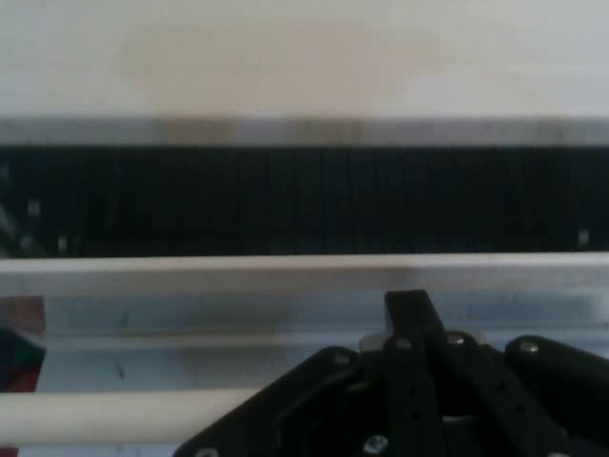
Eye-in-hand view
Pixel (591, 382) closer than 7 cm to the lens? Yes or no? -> No.
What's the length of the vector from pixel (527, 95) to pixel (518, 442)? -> Approximately 13.9 cm.
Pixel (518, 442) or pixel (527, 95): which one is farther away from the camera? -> Pixel (527, 95).
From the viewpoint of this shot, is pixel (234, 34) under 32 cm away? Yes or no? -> Yes.
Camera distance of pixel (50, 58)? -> Approximately 19.9 cm.
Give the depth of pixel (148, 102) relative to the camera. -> Approximately 19.3 cm.
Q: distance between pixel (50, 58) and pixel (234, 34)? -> Approximately 6.3 cm.
